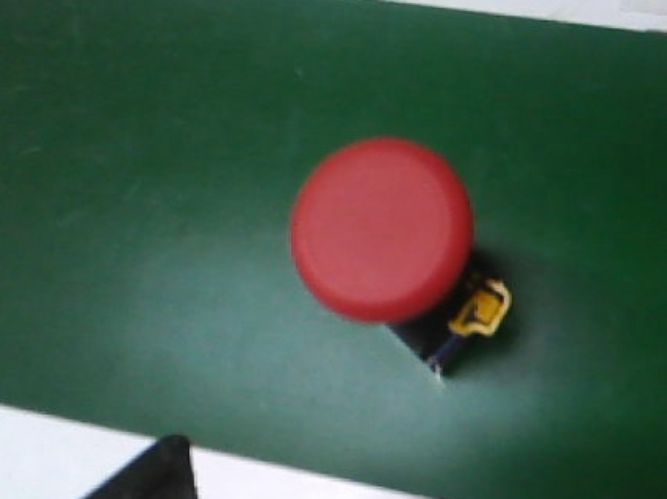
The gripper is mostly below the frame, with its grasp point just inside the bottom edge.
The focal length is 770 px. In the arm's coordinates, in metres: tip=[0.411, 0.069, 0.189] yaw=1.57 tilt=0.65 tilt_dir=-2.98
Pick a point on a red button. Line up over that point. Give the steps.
Red button: at (382, 229)
Going straight down, the gripper lands at: (504, 490)
Gap right in the picture ≈ -0.017 m
Gap up in the picture ≈ 0.051 m
Picture right, in the arm's axes = (cos(yaw), sin(yaw)) = (cos(1.57), sin(1.57)) = (0.001, 1.000)
Picture up, in the arm's axes = (-sin(yaw), cos(yaw)) = (-1.000, 0.001)
Move = gap right × picture right + gap up × picture up = -0.017 × (0.001, 1.000) + 0.051 × (-1.000, 0.001) = (-0.051, -0.017) m
New position = tip + move = (0.411, 0.069) + (-0.051, -0.017) = (0.360, 0.052) m
Distance to move = √((-0.051)² + (-0.017)²) = 0.054 m
Lined up already (within 0.02 m)? 0.054 ≥ 0.02, so no
